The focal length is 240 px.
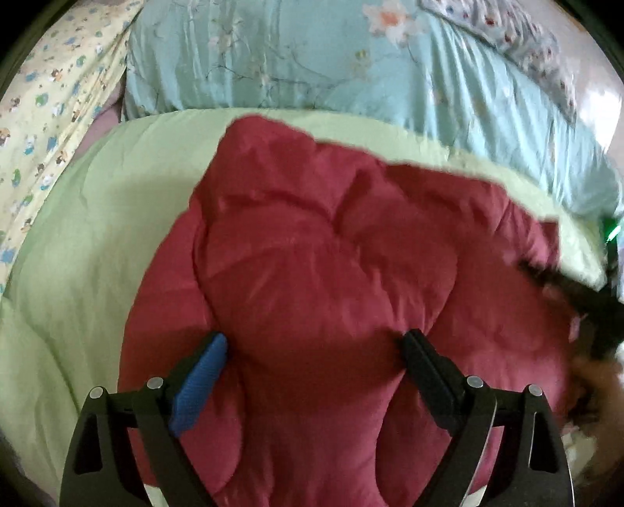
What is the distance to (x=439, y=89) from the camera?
0.385m

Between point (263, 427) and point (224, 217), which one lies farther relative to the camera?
point (224, 217)

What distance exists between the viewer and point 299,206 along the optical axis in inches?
5.45

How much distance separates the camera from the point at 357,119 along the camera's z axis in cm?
38.3

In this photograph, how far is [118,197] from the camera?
262 millimetres

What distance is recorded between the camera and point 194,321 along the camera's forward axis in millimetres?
102

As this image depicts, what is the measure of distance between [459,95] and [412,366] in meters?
0.594

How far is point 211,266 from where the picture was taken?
11.7 cm

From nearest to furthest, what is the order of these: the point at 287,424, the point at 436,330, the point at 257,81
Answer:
the point at 287,424 < the point at 436,330 < the point at 257,81

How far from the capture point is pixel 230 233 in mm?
123

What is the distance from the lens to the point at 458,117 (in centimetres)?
42.8

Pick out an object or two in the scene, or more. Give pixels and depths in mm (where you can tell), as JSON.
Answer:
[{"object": "light green quilt", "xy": [78, 242]}, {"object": "dark red padded jacket", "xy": [328, 273], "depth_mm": 118}, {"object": "yellow patterned sheet", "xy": [43, 101]}]

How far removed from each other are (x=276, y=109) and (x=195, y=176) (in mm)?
218

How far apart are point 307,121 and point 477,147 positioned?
43.8 centimetres

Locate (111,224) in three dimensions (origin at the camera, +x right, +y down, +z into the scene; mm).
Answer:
(-270, -46, 234)

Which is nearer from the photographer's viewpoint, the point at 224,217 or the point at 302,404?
the point at 302,404

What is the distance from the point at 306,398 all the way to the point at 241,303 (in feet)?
0.169

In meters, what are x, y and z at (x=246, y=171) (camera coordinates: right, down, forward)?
(-0.043, -0.054, 0.139)
